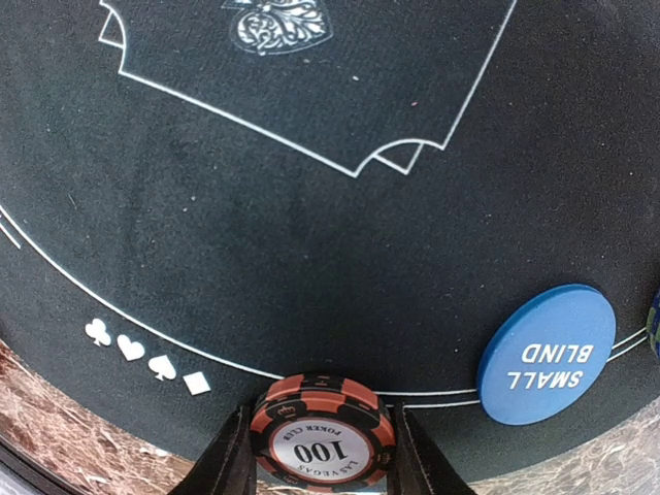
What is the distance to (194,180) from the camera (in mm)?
72

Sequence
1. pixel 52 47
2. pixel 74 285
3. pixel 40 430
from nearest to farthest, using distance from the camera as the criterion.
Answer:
pixel 52 47 → pixel 74 285 → pixel 40 430

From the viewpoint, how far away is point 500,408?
0.088 metres

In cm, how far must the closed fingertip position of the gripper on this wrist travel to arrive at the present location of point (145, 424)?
5.9

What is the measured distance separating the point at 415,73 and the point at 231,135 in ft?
0.131

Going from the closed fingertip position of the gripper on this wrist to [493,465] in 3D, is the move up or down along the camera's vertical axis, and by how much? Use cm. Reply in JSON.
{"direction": "down", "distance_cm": 2.9}

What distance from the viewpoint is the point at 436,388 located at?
9.0cm

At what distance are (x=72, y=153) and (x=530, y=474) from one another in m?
0.197

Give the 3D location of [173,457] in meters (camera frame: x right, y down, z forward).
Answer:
(-0.053, 0.076, 0.106)

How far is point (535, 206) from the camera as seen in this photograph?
7.3cm

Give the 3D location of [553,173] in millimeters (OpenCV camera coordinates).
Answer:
(55, -18, 70)

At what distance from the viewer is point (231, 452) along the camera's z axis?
71mm

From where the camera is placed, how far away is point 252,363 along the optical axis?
87 mm

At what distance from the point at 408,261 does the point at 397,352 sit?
0.081 feet

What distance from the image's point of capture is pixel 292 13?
0.200 feet

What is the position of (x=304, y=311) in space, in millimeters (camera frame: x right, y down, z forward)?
(-4, 15, 82)

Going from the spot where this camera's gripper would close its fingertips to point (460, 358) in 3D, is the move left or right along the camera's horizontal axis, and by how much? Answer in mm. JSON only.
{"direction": "right", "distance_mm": 37}

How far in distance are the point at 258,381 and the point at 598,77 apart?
0.390ft

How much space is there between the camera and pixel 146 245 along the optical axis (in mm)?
77

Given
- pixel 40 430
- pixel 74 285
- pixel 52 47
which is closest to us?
pixel 52 47

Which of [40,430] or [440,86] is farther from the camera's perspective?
[40,430]

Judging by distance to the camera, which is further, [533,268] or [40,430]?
[40,430]

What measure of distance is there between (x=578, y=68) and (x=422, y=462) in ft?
0.322

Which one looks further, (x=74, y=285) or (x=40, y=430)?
(x=40, y=430)

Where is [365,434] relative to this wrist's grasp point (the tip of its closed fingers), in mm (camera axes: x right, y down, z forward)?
(11, -6, -15)

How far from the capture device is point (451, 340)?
0.084 meters
